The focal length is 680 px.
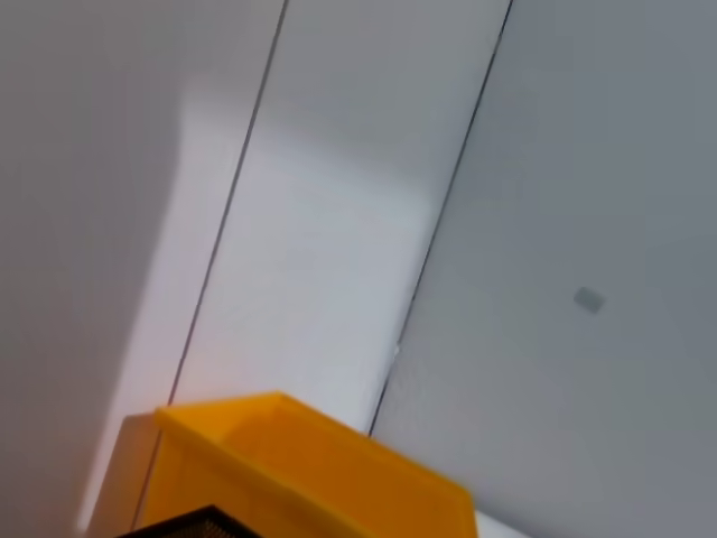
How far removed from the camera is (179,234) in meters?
0.47

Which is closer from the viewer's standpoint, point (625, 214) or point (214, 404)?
point (214, 404)

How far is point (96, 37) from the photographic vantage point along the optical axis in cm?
37.1

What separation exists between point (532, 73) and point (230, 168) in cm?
43.6

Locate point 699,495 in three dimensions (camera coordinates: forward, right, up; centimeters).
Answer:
(68.8, 34.8, -22.4)

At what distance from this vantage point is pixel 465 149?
2.659 ft

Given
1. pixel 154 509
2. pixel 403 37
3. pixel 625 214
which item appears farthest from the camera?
pixel 625 214

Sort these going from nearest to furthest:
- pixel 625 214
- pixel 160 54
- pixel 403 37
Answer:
pixel 160 54 < pixel 403 37 < pixel 625 214

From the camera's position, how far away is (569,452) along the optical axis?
74.4 centimetres

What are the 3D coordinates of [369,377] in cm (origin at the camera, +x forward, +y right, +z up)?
(79.6, 2.1, -12.3)

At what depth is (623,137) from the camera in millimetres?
732

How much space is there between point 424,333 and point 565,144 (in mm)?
271

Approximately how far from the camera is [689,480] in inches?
27.27

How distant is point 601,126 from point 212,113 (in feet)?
1.52

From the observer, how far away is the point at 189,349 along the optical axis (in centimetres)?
51.0

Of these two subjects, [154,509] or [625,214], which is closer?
[154,509]

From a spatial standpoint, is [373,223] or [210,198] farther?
[373,223]

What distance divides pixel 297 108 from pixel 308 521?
0.30 m

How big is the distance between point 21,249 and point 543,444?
583 millimetres

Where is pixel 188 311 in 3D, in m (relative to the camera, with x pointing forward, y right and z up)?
(0.497, -0.118, -0.028)

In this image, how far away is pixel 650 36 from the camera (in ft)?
2.36

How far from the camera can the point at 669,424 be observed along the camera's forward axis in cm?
70.4

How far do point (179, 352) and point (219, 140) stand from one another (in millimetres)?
157
